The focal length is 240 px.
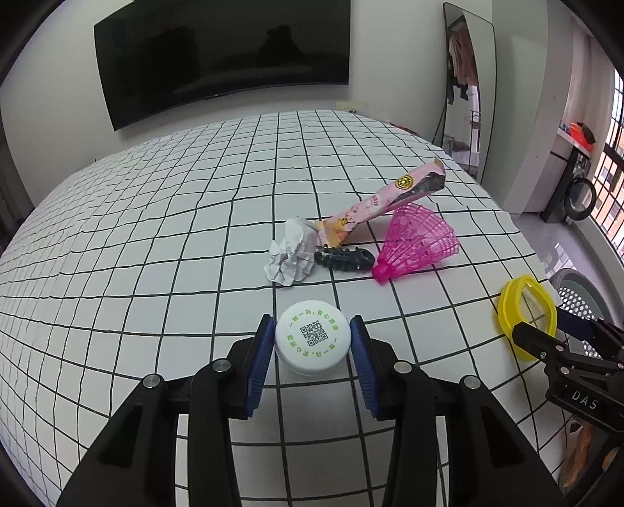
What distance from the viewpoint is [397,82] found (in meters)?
1.035

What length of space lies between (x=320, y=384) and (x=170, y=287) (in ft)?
0.489

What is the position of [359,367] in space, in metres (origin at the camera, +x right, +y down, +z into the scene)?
(0.020, 0.045, 0.093)

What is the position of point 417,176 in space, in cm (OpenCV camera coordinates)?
(8.3, -6.8, 17.0)

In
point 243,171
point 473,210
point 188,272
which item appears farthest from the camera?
point 243,171

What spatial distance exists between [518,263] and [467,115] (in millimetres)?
1518

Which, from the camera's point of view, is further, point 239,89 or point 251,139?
point 239,89

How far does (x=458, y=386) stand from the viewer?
64 millimetres

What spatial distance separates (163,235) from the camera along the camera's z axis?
0.229 meters

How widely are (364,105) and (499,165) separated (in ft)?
3.337

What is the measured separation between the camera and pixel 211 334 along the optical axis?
15.8 cm

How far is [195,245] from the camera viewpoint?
0.218 meters

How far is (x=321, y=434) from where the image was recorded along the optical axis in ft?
0.376

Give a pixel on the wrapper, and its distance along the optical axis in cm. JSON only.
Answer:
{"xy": [384, 196], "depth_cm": 18.0}

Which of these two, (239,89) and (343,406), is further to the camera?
(239,89)

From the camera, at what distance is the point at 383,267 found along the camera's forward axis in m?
0.179

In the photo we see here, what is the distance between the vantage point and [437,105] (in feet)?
3.706

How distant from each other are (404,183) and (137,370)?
25.7 cm

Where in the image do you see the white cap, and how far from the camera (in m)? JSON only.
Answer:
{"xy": [311, 338], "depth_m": 0.113}
